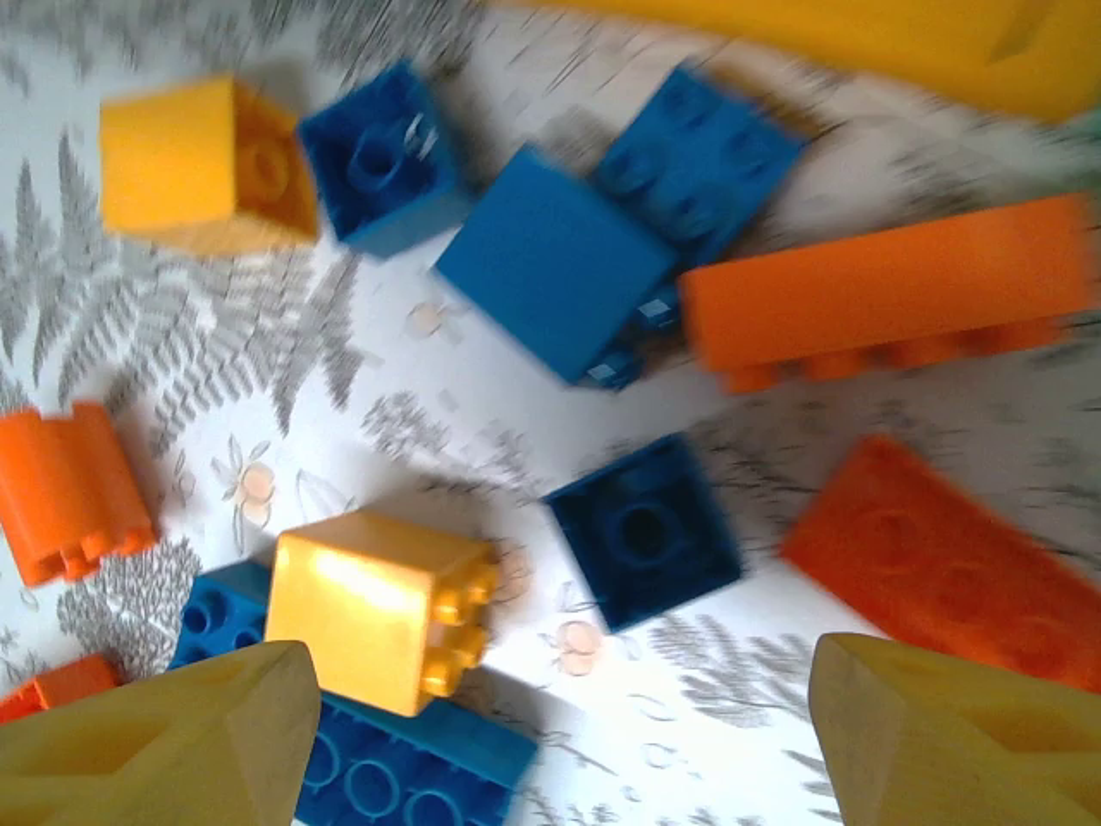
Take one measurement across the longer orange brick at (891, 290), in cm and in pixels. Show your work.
True size ≈ 2.4 cm
Edge pixels: (881, 233), (906, 365)
Apparent size = √((906 - 881)² + (365 - 233)²) = 134 px
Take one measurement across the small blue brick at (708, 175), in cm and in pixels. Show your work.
True size ≈ 3.1 cm
Edge pixels: (637, 117), (754, 213)
Apparent size = √((754 - 637)² + (213 - 117)²) = 151 px
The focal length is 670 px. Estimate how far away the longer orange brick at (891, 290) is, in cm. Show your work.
Depth = focal length × true size / apparent size = 670 × 2.4 / 134 = 12.0 cm
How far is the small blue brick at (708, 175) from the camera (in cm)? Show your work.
Depth = focal length × true size / apparent size = 670 × 3.1 / 151 = 13.8 cm
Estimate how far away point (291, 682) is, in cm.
8.7
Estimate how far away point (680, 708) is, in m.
0.155
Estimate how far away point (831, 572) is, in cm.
13.5
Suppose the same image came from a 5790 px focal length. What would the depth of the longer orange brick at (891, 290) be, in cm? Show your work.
Depth = focal length × true size / apparent size = 5790 × 2.4 / 134 = 103.7 cm
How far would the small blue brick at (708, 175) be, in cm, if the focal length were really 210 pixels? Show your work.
Depth = focal length × true size / apparent size = 210 × 3.1 / 151 = 4.3 cm
